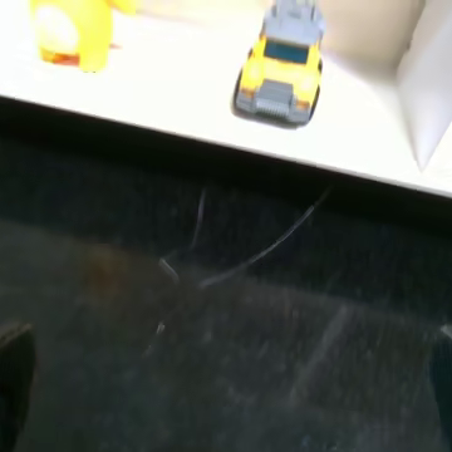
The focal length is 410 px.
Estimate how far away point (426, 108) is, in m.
0.32
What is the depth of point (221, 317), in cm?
30.1
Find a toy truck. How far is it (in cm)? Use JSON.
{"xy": [281, 73], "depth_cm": 29.1}
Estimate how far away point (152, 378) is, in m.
0.26
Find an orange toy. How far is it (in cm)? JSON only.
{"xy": [72, 20], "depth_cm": 31.4}
